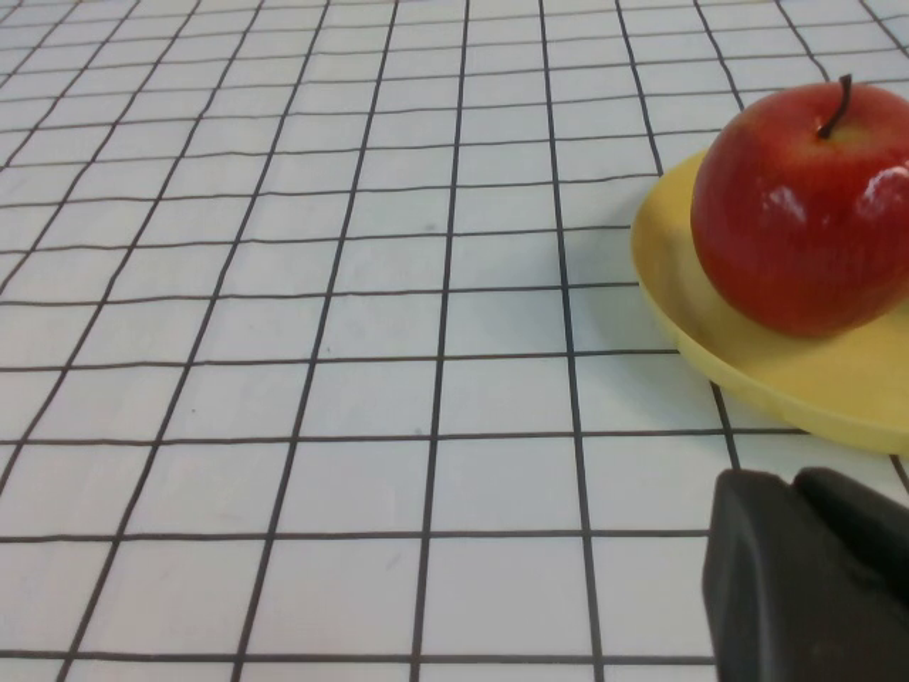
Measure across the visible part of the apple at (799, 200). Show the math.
Real size: about 8.2 cm
Edges: (799, 87), (799, 336)
Size in the image = 336 - 87 = 249 px
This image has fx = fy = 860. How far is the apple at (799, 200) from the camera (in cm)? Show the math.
Depth = focal length * real size / size in the image = 860 * 8.2 / 249 = 28.3 cm
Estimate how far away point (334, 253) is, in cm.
37.9
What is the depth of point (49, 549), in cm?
27.5
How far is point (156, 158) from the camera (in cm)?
45.8
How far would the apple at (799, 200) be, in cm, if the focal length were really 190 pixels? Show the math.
Depth = focal length * real size / size in the image = 190 * 8.2 / 249 = 6.3 cm
